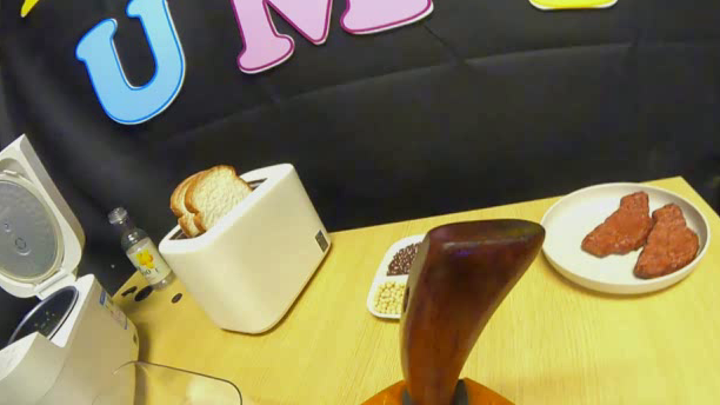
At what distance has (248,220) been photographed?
45.2 centimetres

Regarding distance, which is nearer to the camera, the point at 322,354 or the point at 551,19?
the point at 322,354

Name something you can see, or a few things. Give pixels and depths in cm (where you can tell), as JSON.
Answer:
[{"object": "wooden table", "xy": [678, 396], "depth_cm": 17.6}, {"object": "wooden spoon", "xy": [453, 301], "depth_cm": 8.8}, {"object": "cooker", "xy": [53, 349]}, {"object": "white toaster", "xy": [248, 254], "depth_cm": 44.4}, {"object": "small bottle", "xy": [145, 254], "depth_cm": 66.8}]

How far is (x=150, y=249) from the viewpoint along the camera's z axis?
679 mm

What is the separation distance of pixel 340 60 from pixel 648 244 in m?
0.55

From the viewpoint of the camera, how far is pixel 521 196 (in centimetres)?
64.1

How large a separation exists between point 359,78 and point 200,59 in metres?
0.33

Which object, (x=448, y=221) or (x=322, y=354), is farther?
(x=448, y=221)

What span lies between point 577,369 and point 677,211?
0.836 ft

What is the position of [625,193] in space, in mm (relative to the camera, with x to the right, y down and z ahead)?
(342, -17, 404)

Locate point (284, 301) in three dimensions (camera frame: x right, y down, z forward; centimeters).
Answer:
(-10.4, 14.6, 47.8)

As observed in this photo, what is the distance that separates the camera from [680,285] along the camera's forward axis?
266mm

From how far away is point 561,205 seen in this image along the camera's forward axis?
43.1 cm

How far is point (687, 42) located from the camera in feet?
1.34

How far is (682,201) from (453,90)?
39.9 cm

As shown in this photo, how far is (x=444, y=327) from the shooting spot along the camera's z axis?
0.09 metres

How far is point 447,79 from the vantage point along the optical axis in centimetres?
57.3

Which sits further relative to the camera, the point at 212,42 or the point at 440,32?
the point at 212,42
